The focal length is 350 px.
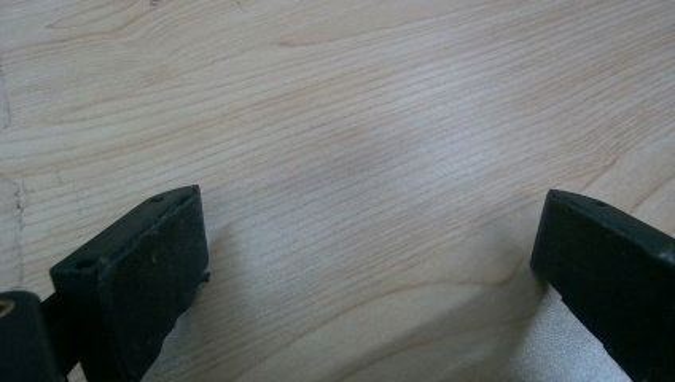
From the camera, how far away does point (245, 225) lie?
0.350 ft

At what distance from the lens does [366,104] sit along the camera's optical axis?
125mm

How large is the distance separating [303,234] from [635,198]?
0.354 ft

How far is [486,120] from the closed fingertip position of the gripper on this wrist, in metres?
0.055

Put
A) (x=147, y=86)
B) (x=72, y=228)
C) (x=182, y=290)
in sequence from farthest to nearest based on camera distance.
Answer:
1. (x=147, y=86)
2. (x=72, y=228)
3. (x=182, y=290)

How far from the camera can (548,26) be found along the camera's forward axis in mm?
141

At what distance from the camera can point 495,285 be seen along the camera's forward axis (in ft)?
0.328

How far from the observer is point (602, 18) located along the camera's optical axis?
14.3 centimetres

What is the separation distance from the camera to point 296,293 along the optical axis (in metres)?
0.099

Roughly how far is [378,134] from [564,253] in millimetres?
65

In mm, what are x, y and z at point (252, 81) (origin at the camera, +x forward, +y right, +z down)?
(129, -32, -41)

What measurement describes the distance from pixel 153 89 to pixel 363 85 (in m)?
0.078

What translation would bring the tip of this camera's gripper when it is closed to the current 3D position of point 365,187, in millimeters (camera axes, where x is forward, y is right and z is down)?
(-2, -1, -9)

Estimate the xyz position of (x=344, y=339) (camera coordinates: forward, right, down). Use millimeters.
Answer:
(94, 2, 41)

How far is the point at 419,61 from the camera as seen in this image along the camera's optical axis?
133 millimetres

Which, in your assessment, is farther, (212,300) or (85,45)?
(85,45)

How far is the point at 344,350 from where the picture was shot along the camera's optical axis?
9.3cm

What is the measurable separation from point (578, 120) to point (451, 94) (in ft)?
0.150

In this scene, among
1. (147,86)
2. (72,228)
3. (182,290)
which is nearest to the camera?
(182,290)

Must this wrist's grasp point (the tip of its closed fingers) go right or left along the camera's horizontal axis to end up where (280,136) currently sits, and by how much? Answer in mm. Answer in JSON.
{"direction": "left", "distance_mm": 29}

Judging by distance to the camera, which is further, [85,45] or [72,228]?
[85,45]

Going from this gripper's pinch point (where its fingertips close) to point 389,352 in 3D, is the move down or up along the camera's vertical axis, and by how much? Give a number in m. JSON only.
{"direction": "down", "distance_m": 0.036}

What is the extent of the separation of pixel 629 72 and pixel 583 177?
5.4cm

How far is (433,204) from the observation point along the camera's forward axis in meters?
0.110

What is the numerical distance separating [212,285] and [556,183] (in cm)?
11.2

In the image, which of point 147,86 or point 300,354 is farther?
point 147,86

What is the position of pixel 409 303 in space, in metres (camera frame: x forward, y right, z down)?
(0.098, 0.021, 0.032)
